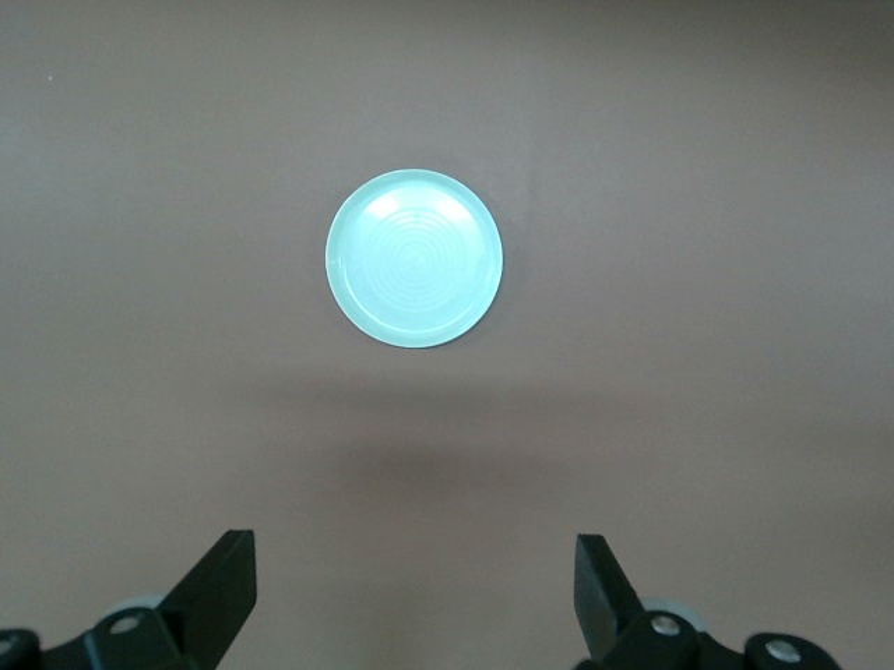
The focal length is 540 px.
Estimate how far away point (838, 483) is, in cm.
61.0
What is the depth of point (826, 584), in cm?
62.5
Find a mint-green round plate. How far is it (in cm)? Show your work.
Pixel: (414, 247)
Endpoints: (414, 169), (414, 346)
Size in the image = 346 − 169 = 177 px
Actual size ≈ 18.8 cm
Depth = focal length × actual size ÷ size in the image = 540 × 18.8 ÷ 177 = 57.4 cm
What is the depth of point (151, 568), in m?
0.635
